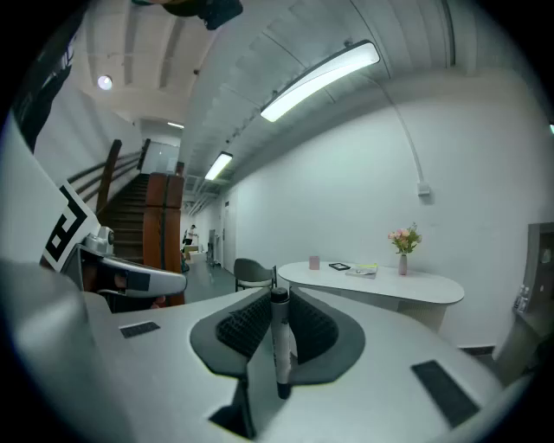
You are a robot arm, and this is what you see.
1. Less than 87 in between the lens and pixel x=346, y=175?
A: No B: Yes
B
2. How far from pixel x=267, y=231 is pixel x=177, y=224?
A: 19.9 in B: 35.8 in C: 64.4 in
C
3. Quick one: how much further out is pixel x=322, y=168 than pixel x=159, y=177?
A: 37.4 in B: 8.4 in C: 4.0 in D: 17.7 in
A
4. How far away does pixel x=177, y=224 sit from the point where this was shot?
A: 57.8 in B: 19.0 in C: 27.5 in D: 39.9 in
B
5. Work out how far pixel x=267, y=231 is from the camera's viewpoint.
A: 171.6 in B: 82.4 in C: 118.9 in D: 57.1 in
B
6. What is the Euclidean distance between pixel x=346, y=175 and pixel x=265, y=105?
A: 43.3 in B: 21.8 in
A
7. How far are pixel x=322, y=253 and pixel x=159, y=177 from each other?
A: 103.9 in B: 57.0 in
B
